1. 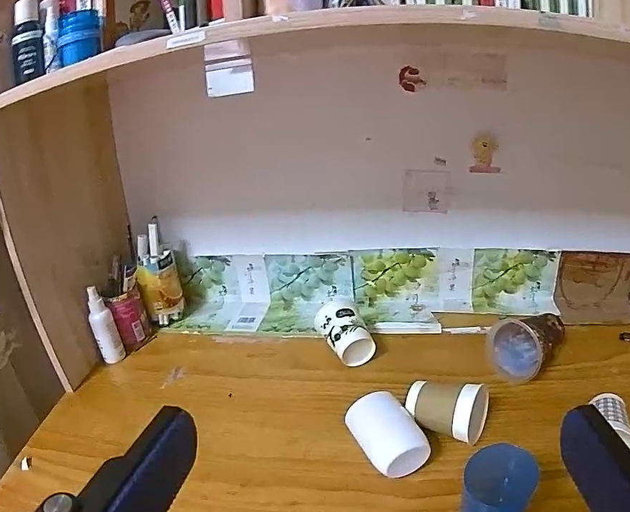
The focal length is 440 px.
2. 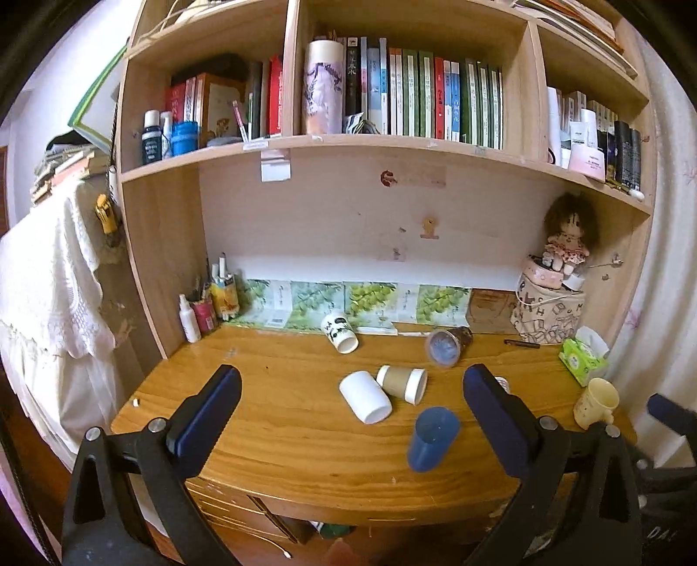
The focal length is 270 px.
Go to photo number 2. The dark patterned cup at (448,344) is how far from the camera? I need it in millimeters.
560 millimeters from the camera.

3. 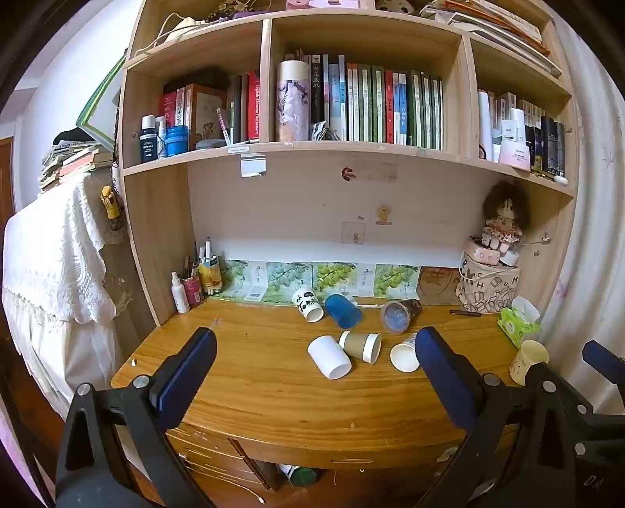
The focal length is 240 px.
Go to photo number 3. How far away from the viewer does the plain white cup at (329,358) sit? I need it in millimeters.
Around 457 millimeters.

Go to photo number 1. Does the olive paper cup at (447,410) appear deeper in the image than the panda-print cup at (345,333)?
No

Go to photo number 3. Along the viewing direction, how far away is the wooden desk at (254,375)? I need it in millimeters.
465 millimeters, roughly.

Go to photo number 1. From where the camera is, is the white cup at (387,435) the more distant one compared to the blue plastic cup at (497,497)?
Yes

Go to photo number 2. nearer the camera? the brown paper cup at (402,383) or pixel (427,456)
I'd say pixel (427,456).

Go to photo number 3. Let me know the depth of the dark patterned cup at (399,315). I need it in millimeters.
That's 589 millimeters.

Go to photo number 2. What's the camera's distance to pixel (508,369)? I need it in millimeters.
Its depth is about 534 millimeters.

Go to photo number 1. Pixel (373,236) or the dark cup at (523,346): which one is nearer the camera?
Closer: the dark cup at (523,346)

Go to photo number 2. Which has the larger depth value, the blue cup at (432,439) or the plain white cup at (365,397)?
I'd go with the plain white cup.

